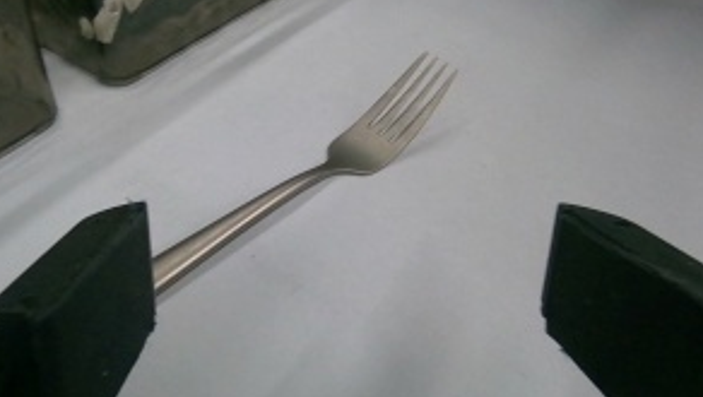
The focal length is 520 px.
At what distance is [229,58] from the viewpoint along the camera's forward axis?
0.242 m

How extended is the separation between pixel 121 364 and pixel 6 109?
13.6 cm

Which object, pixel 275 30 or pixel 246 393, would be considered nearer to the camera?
pixel 246 393

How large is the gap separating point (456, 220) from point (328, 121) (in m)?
0.068

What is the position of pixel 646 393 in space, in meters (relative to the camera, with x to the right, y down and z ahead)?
(0.040, 0.026, 0.074)

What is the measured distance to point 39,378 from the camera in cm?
6.0

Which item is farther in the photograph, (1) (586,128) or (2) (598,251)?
(1) (586,128)

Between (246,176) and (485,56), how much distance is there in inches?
6.15

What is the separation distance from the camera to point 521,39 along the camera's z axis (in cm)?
30.1

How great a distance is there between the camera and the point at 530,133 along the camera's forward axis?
0.791ft

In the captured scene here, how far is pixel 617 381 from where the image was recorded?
79 mm

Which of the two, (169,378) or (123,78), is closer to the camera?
(169,378)

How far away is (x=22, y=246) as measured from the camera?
155 mm

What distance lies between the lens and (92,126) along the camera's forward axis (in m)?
0.196

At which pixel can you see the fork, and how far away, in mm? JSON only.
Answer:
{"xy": [364, 150], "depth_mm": 212}

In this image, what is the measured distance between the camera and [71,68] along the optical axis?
218 millimetres

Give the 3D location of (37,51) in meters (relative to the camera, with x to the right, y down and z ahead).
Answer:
(-0.110, -0.052, 0.173)
